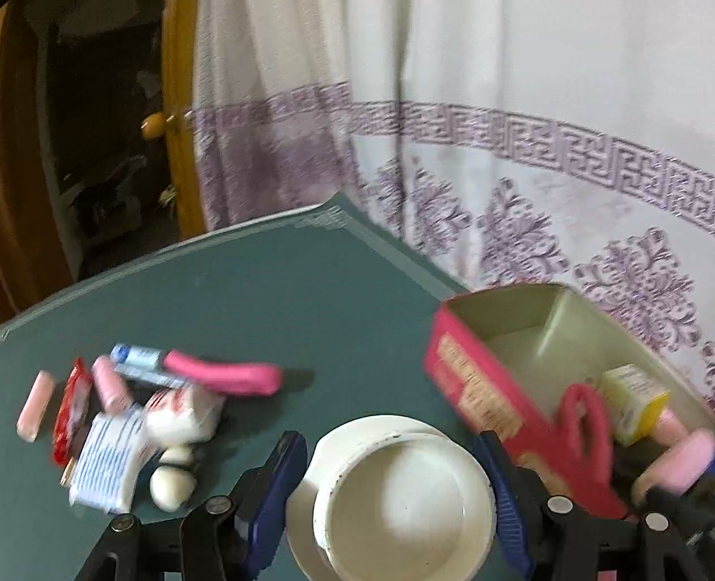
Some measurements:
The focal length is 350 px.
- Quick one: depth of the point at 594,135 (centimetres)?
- approximately 22.9 cm
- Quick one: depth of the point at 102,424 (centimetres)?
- approximately 19.7 cm
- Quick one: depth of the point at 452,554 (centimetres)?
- approximately 7.8 cm
